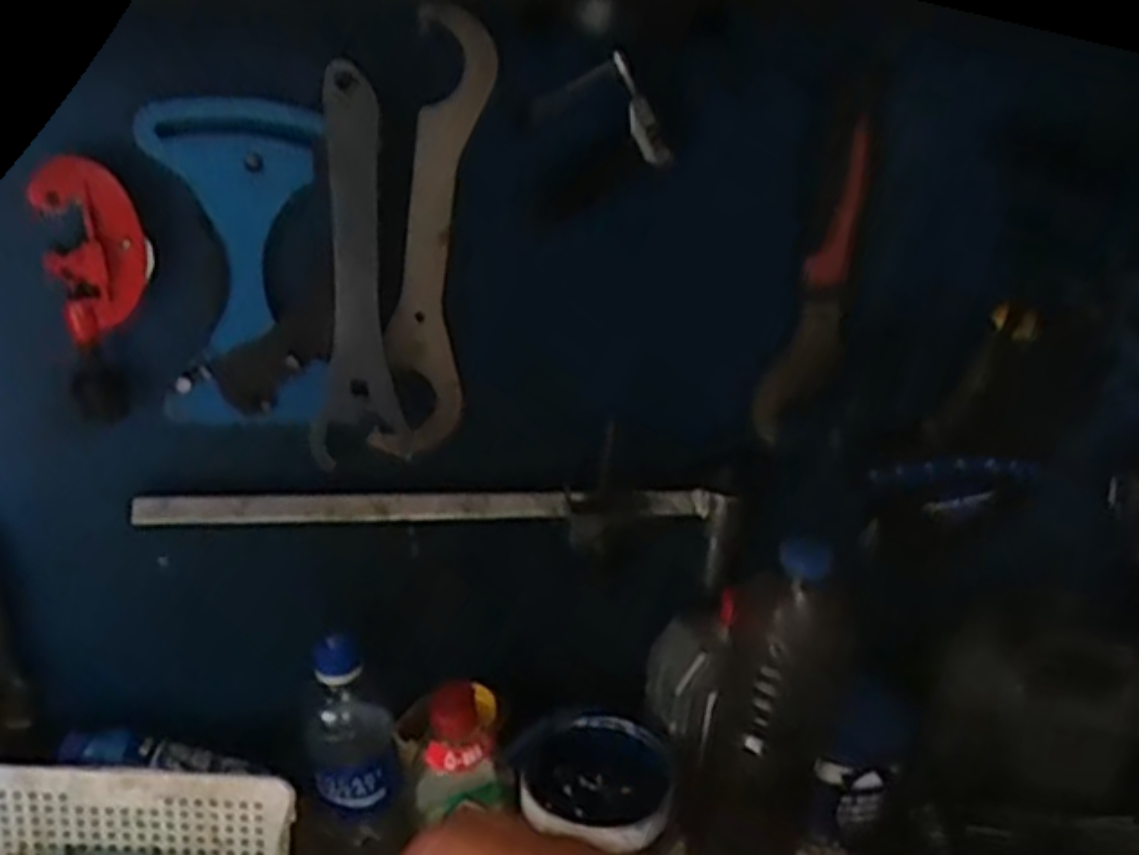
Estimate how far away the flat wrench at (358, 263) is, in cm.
63.2
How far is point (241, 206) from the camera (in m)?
0.618
